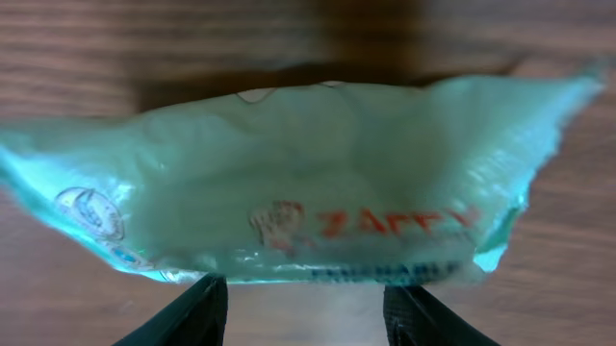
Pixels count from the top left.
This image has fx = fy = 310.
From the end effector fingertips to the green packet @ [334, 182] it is 38 millimeters.
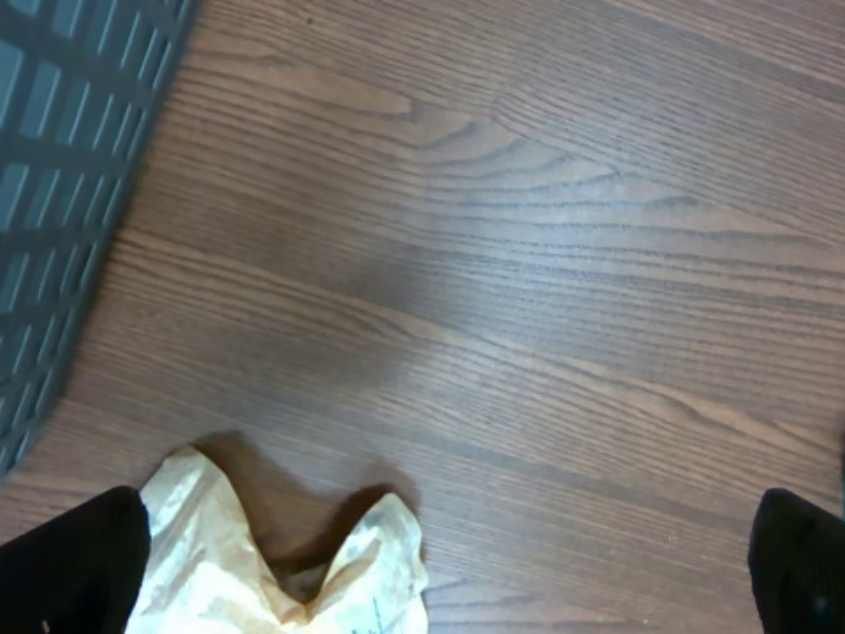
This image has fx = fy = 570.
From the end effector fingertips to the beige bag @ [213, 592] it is 275 millimeters.
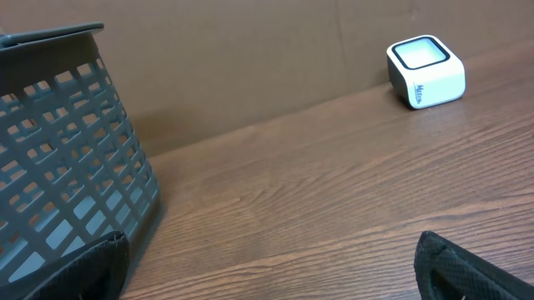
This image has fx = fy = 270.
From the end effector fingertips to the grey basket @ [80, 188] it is 262 millimeters.
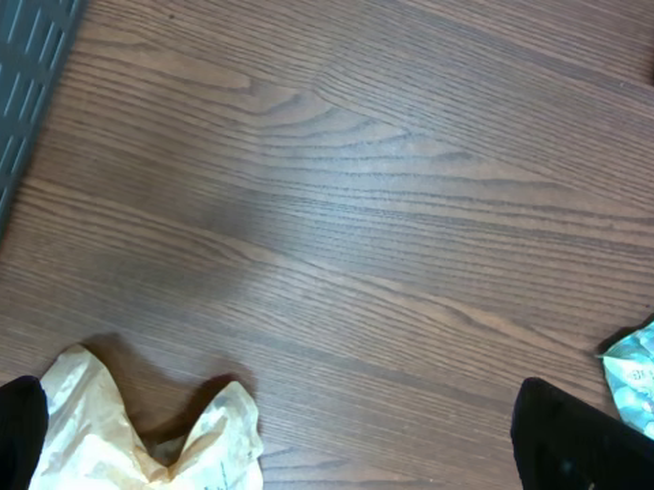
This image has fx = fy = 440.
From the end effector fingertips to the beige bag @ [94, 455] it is 275 millimeters.
